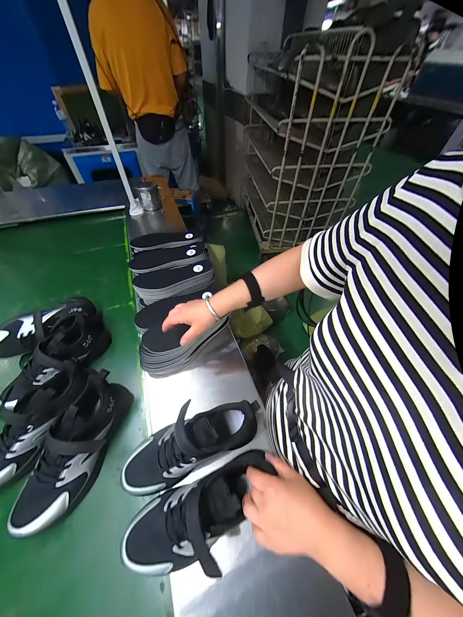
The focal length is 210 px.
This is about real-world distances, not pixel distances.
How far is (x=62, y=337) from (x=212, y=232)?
1951 mm

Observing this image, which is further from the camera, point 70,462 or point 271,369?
point 271,369

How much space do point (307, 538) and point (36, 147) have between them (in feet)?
7.762

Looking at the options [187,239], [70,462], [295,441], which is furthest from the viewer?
[187,239]

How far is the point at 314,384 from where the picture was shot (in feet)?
0.868

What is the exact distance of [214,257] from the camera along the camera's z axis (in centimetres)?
119.6

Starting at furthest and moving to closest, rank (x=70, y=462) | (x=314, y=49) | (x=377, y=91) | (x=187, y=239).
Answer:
(x=377, y=91), (x=314, y=49), (x=187, y=239), (x=70, y=462)

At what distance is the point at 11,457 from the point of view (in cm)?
37.3

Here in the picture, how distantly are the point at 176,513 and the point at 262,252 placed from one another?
1524 millimetres

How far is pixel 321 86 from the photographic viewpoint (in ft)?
3.262

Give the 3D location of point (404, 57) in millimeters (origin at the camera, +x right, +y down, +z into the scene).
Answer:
(781, -1130, 947)

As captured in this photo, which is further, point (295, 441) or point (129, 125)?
point (129, 125)

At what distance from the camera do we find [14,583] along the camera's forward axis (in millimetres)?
320

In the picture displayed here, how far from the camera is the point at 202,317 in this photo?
402mm

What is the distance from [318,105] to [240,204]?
1313 millimetres

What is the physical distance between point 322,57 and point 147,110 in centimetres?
96.4

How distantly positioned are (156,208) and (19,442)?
2.978 feet

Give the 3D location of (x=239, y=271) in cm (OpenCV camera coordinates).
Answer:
(6.5, -32.3, 181.8)

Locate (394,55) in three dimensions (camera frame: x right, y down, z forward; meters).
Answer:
(0.744, -1.155, 0.961)

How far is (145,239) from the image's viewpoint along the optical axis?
72.2 cm

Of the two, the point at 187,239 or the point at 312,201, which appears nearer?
the point at 187,239

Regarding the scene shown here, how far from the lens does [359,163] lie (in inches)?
49.40

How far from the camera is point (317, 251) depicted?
1.027 ft
